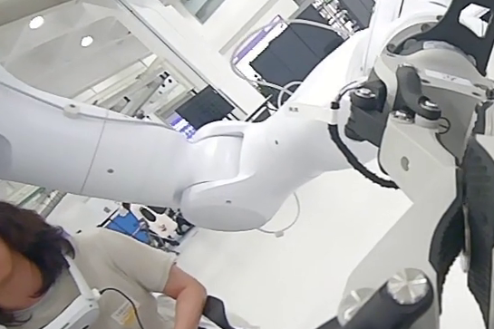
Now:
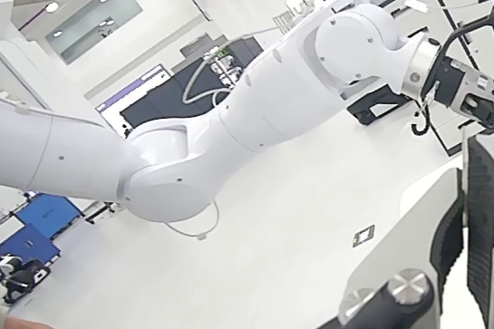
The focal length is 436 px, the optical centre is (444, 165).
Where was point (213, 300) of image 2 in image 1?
[331, 240]
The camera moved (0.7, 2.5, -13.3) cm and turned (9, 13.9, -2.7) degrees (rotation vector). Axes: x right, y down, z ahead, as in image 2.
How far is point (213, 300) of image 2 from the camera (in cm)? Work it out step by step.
In image 1: (331, 240)
Lens distortion: too large to triangulate
Estimated depth ≈ 247.1 cm
